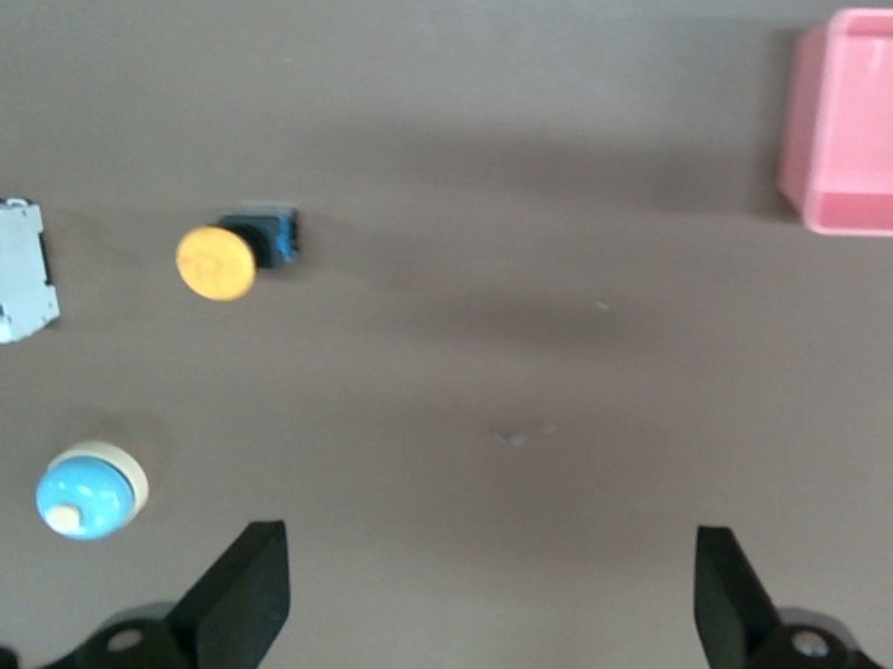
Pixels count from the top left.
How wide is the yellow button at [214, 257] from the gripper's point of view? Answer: 0.039 meters
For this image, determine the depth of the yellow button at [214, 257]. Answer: 0.353 meters
